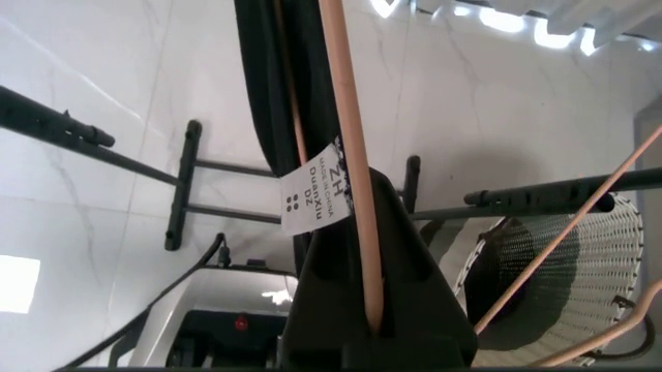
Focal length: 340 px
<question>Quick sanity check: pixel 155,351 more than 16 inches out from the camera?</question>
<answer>Yes.</answer>
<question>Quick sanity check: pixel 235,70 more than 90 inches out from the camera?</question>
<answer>No.</answer>
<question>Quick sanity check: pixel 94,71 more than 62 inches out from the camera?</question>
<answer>No.</answer>
